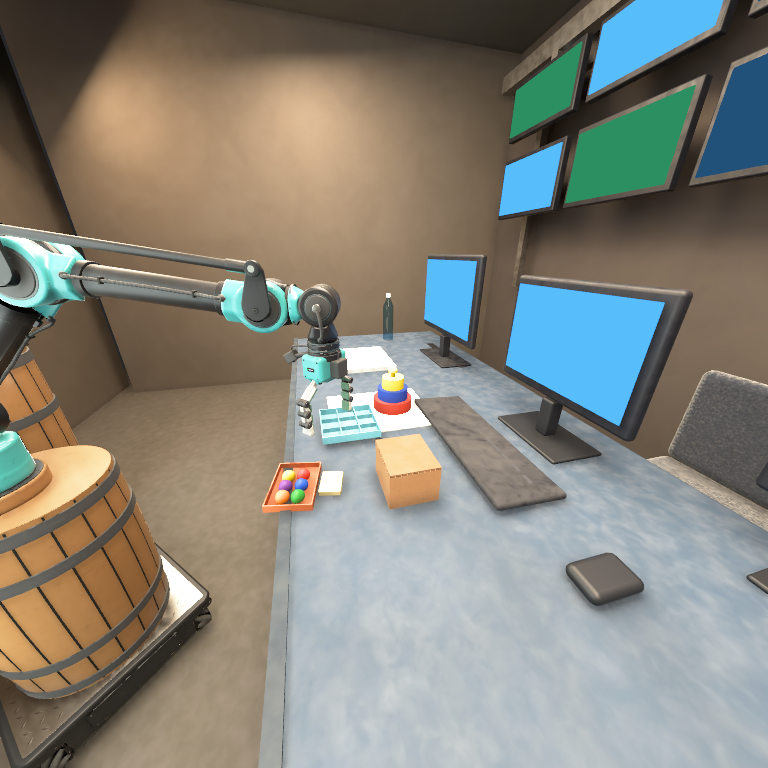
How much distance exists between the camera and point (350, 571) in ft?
1.782

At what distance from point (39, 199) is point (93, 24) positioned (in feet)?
4.075

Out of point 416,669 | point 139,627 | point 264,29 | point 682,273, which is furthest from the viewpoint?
point 264,29

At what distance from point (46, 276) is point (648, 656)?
1.099m

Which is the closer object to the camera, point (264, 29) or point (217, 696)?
point (217, 696)

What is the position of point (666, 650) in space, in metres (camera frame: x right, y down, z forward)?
(0.414, 0.391, 0.436)

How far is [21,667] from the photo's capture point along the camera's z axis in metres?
0.732

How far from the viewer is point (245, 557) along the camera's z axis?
1.363 metres

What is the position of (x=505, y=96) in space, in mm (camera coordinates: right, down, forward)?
(1131, -2675, 2768)

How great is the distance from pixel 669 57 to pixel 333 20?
232.4 centimetres

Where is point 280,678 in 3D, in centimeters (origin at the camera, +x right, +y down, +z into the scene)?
(-14.0, 39.9, 40.3)

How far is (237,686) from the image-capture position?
0.957 m

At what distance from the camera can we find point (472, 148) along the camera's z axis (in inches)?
112.90

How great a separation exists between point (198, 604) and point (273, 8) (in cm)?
371.4

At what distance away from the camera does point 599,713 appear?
37.6 centimetres

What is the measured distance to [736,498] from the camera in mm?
1011

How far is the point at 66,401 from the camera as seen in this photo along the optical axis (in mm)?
2317

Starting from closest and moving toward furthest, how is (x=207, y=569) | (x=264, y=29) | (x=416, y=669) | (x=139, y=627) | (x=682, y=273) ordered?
1. (x=416, y=669)
2. (x=139, y=627)
3. (x=207, y=569)
4. (x=682, y=273)
5. (x=264, y=29)

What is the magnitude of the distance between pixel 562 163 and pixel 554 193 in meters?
0.171

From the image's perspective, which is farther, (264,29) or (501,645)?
(264,29)

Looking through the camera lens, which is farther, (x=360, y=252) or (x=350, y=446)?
(x=360, y=252)

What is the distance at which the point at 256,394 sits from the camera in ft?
9.660

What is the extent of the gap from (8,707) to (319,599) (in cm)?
107.1
